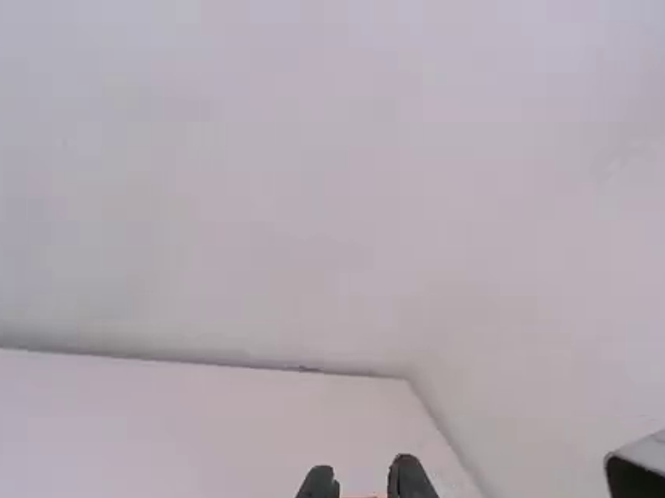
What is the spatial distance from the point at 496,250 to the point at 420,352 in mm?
220

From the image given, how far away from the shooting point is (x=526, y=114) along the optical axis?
70.1cm

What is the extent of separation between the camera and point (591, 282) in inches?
34.50

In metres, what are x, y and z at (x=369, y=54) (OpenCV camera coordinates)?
(0.033, -0.169, 0.531)

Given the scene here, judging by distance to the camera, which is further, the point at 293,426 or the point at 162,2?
the point at 293,426

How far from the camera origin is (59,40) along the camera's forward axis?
39.9 centimetres

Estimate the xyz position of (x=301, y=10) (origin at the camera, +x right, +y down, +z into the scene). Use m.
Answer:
(-0.023, -0.182, 0.469)

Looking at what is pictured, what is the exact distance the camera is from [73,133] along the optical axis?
0.445 meters

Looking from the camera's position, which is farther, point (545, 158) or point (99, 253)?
point (545, 158)

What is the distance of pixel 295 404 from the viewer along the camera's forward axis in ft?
2.487

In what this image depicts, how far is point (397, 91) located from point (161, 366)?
0.373 meters

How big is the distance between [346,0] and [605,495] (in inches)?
28.52

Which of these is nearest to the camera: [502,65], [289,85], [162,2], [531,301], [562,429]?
[162,2]

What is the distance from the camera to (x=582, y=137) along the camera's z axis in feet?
2.618

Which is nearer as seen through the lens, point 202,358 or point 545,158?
point 202,358

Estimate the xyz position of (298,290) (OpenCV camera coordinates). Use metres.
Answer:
(-0.039, 0.049, 0.712)

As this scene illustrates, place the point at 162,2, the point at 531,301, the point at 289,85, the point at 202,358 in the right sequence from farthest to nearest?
the point at 531,301 > the point at 202,358 > the point at 289,85 > the point at 162,2

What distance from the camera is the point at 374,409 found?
2.893 feet

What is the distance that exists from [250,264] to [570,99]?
0.432 m

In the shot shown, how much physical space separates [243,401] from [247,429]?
0.039 m

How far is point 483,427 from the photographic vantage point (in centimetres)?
93.4

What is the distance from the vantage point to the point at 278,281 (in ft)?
2.236

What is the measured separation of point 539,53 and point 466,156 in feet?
0.441
